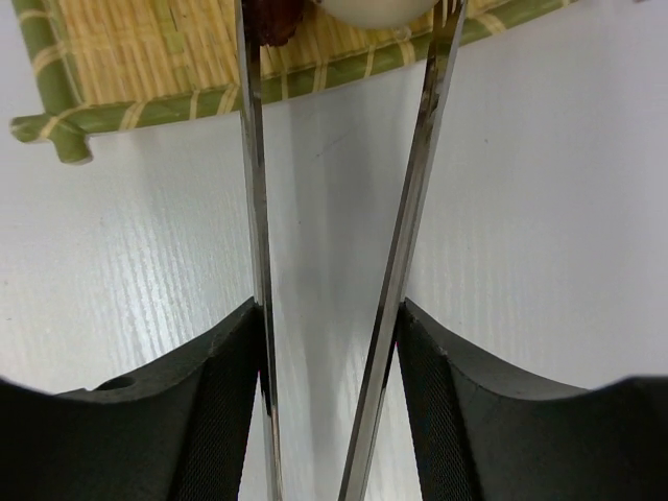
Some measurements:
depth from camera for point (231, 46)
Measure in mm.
147

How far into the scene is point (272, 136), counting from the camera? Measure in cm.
15.9

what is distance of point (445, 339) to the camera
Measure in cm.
10.3

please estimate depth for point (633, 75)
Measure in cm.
16.5

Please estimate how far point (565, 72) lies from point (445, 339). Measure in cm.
13.0

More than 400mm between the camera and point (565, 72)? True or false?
false

